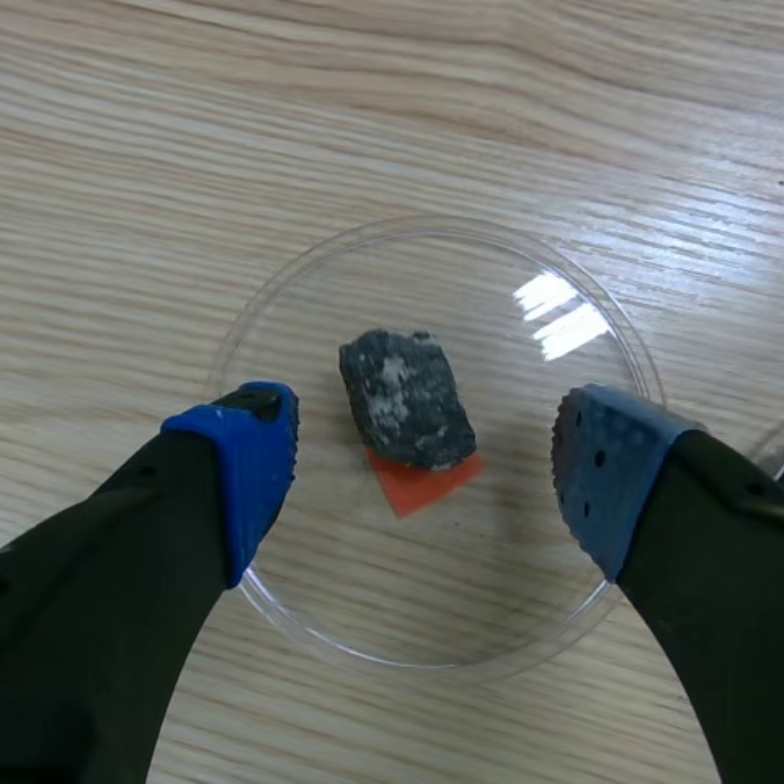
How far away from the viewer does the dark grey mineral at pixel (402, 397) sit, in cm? The depth is 11.9 centimetres.
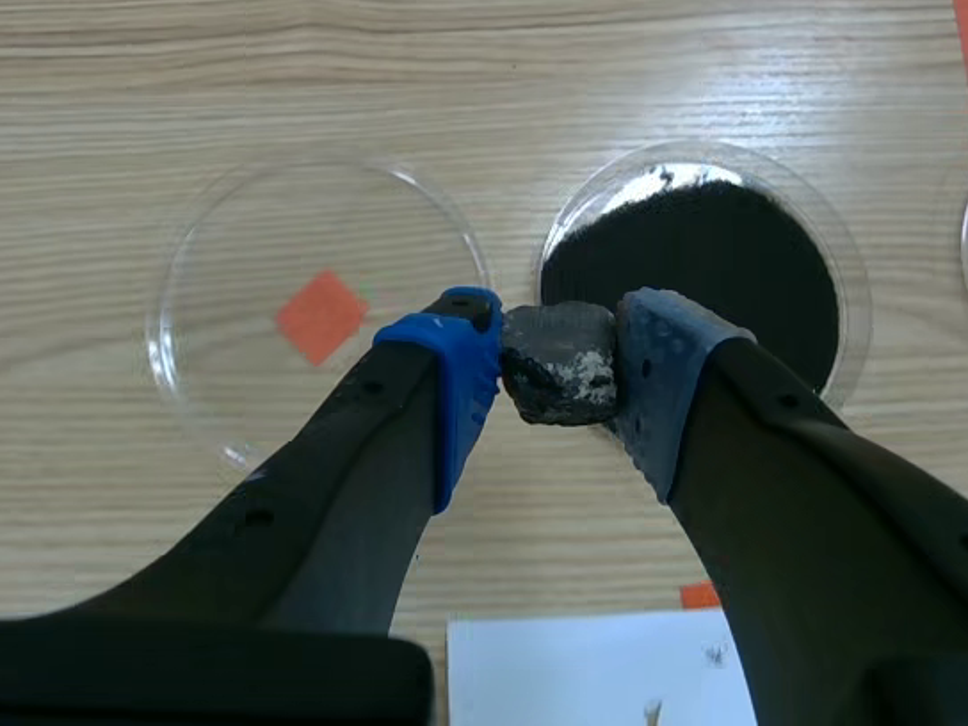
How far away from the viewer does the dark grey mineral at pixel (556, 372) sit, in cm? The depth is 14.9 centimetres.
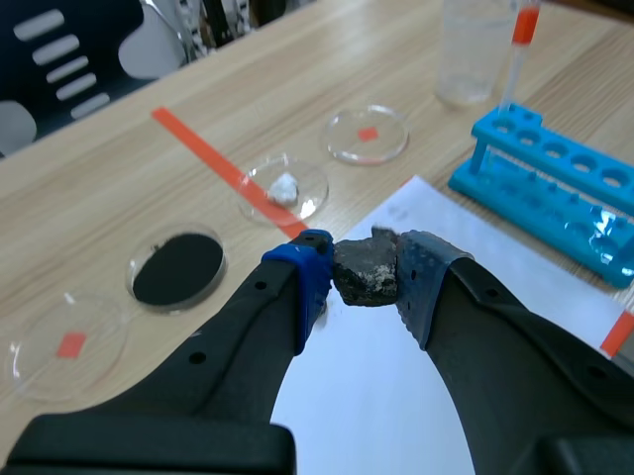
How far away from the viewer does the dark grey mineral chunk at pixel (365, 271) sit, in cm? The depth is 14.2 centimetres.
